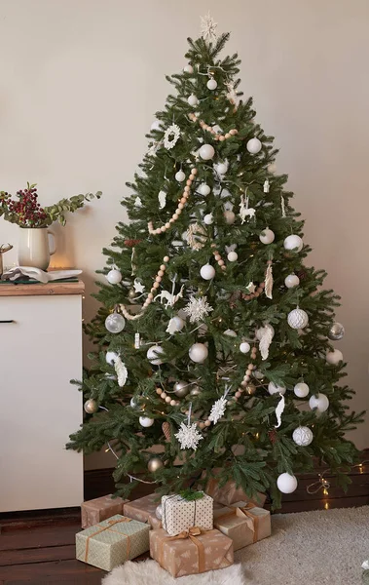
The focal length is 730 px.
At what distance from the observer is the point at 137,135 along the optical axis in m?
3.25

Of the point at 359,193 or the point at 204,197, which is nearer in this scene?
the point at 204,197

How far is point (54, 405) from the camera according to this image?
2.85m

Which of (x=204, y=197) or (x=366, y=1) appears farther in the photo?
(x=366, y=1)

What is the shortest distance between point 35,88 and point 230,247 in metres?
1.16

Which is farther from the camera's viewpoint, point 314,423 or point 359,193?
point 359,193

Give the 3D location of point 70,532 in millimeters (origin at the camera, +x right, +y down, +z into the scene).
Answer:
(-429, 903, 2742)

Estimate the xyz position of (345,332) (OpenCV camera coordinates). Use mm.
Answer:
(786, 198, 3564)

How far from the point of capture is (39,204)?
121 inches

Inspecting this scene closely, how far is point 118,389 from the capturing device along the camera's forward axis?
9.29 feet

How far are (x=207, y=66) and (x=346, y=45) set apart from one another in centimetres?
102

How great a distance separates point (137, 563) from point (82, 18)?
2229 mm

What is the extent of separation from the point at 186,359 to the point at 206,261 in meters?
0.42

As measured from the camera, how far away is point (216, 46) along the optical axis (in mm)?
2717

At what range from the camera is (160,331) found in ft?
8.88

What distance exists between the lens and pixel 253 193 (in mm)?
2664

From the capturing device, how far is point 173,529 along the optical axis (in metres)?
2.50

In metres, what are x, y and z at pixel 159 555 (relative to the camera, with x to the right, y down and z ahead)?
(-0.09, 0.89, 2.47)

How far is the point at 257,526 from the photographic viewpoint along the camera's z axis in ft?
8.75

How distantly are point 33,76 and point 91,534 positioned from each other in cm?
189

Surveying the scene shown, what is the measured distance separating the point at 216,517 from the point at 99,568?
484 mm
